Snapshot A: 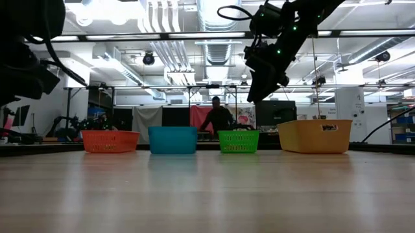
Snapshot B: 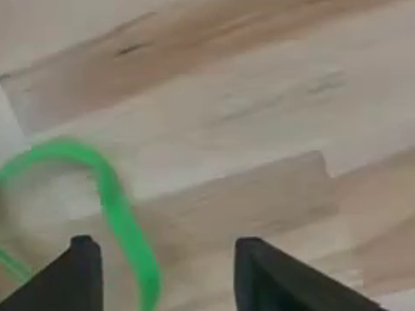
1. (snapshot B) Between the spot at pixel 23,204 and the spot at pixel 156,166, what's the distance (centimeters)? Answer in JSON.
{"result_cm": 4.0}
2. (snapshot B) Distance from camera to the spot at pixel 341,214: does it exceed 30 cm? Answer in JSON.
{"result": false}
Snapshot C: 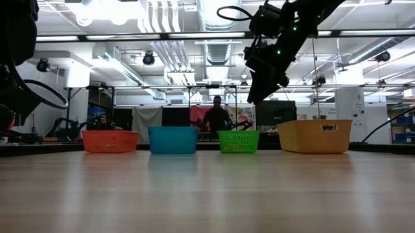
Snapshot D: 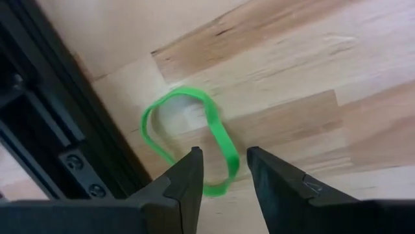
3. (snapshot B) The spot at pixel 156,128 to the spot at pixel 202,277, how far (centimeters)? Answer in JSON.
{"result_cm": 4.5}
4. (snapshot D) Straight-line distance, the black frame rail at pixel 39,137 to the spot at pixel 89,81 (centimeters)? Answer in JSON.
{"result_cm": 4.8}
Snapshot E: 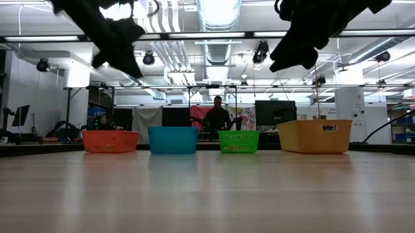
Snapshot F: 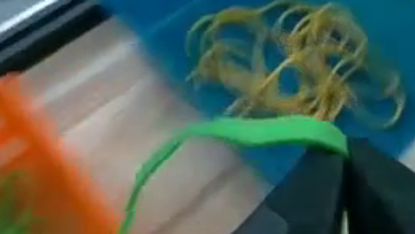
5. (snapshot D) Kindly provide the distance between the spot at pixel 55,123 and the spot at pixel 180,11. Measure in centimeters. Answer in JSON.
{"result_cm": 8.4}
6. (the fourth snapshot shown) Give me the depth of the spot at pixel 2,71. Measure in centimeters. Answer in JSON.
{"result_cm": 9.3}
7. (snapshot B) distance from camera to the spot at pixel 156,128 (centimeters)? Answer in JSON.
{"result_cm": 13.9}
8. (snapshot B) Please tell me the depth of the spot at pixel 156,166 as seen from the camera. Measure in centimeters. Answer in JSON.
{"result_cm": 14.4}
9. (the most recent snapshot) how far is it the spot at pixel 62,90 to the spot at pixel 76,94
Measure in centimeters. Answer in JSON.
{"result_cm": 1.0}
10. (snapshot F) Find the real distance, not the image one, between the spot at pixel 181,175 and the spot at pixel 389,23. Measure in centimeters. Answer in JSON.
{"result_cm": 15.1}
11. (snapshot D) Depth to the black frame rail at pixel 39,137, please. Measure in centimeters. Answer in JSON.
{"result_cm": 12.4}
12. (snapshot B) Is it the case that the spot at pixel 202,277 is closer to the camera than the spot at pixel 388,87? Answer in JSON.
{"result": false}
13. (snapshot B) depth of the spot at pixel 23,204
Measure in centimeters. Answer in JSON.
{"result_cm": 15.1}
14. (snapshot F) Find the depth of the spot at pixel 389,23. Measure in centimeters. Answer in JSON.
{"result_cm": 29.6}
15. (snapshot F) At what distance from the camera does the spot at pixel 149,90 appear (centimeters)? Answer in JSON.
{"result_cm": 33.5}
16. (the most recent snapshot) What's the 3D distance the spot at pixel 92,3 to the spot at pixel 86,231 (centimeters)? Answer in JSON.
{"result_cm": 14.2}
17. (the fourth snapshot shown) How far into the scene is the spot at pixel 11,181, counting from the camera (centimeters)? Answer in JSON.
{"result_cm": 18.6}
